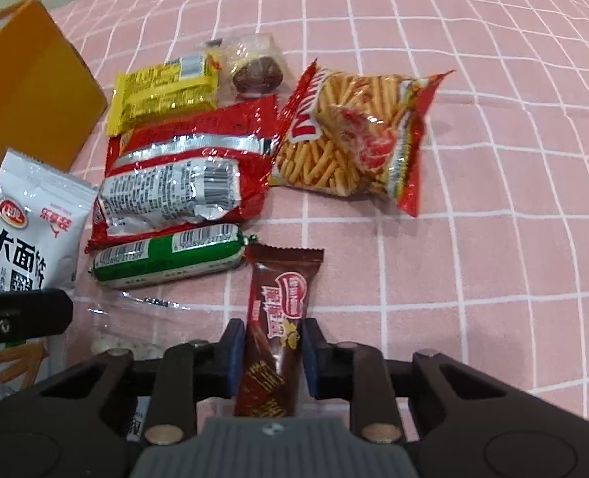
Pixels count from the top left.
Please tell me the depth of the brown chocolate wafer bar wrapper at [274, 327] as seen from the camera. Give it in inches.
5.2 in
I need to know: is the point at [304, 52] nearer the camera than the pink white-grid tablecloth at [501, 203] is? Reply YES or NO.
NO
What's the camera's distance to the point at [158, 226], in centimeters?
19.0 cm
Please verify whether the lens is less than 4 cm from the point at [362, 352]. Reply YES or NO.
NO
